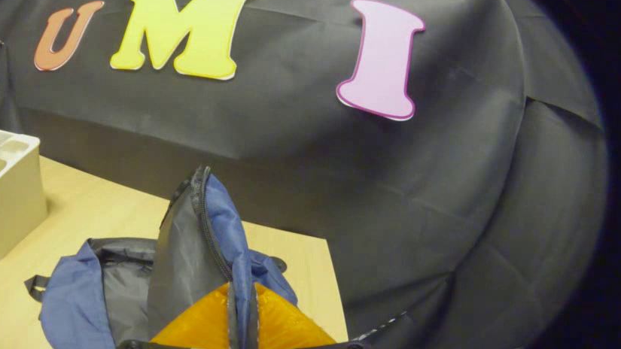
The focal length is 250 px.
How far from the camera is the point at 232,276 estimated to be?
126 mm

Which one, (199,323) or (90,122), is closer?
(199,323)

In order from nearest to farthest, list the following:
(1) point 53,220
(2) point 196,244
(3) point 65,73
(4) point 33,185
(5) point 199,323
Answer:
(5) point 199,323 → (2) point 196,244 → (4) point 33,185 → (1) point 53,220 → (3) point 65,73

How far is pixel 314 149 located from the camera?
20.04 inches

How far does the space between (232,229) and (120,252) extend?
310 millimetres

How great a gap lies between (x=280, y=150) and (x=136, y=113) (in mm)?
362

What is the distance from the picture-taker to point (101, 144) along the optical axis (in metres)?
0.488

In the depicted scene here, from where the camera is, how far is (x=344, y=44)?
434 mm

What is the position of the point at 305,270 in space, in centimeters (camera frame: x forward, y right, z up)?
(49.9, 0.0, -23.1)

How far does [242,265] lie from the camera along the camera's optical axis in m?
0.133

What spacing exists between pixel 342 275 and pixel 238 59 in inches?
25.52

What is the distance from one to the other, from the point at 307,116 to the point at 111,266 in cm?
47.3

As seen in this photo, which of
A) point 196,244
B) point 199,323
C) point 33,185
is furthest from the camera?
point 33,185

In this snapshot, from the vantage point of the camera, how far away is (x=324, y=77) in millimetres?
452

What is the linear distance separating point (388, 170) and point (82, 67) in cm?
86.3

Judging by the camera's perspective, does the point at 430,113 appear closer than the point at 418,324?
Yes

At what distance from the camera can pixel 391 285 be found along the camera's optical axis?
60.7 cm

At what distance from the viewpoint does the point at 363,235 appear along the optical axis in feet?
1.958

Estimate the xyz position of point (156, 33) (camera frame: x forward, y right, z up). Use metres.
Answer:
(0.418, -0.326, 0.404)

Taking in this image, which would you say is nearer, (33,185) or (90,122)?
(33,185)

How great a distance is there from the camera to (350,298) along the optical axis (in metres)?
0.637

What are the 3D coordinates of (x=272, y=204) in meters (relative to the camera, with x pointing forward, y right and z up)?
(0.576, -0.089, -0.081)

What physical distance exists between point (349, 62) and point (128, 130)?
0.533m
